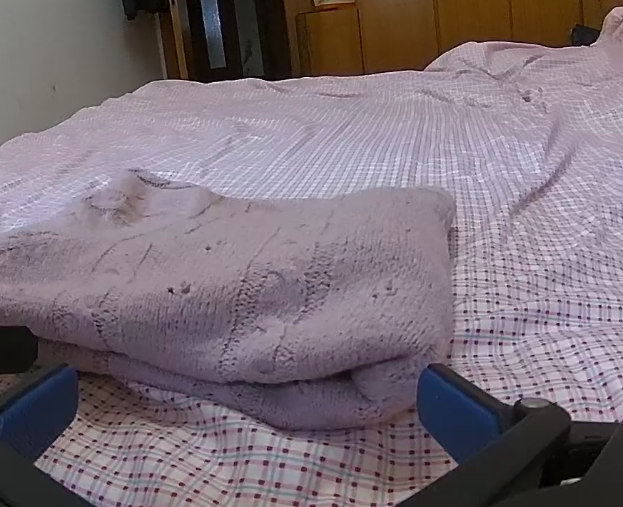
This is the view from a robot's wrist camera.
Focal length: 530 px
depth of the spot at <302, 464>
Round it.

Roughly 18 centimeters.

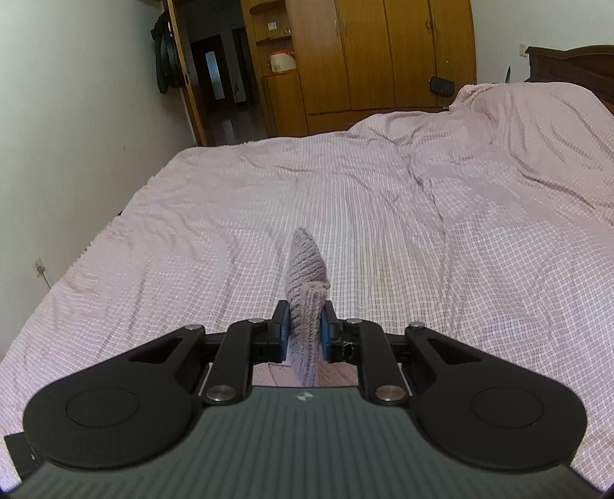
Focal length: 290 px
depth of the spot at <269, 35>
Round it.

Roughly 235 centimeters.

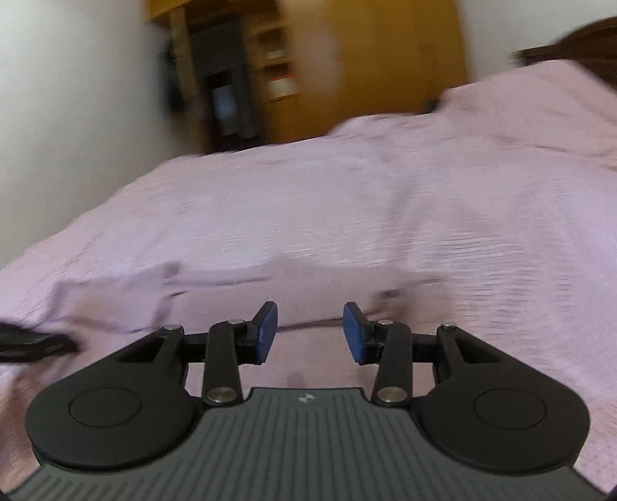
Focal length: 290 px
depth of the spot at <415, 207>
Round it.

Roughly 40 centimeters.

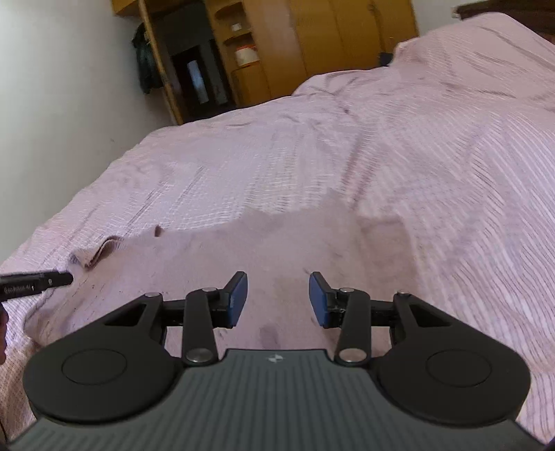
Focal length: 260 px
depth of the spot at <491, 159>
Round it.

Roughly 26 centimeters.

